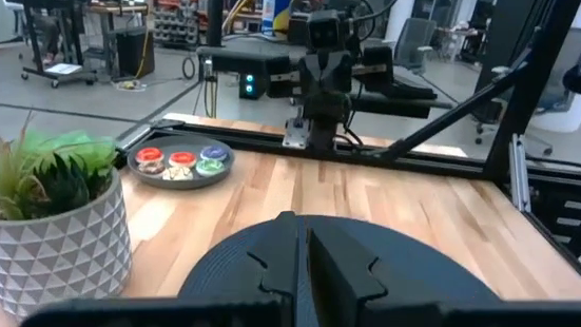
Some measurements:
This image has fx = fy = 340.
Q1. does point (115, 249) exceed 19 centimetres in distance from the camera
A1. Yes.

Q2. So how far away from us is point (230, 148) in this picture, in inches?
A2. Approx. 27 inches.

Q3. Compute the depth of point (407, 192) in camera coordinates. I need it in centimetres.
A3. Approx. 64 centimetres.

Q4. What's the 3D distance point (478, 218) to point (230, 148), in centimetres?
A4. Approx. 47 centimetres.

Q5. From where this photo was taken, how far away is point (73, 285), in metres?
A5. Approx. 0.31 metres.

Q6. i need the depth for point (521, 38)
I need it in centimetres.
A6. Approx. 348 centimetres.

